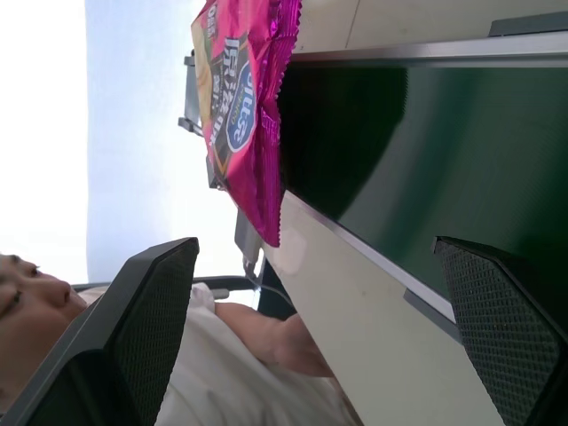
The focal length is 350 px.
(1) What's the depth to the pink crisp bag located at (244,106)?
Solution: 18 centimetres.
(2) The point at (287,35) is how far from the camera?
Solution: 14 centimetres.
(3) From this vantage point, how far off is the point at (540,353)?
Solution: 6 centimetres.
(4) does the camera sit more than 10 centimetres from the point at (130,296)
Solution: No.
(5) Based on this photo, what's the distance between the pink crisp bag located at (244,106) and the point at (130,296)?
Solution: 13 centimetres.
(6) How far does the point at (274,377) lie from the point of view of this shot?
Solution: 57 centimetres.
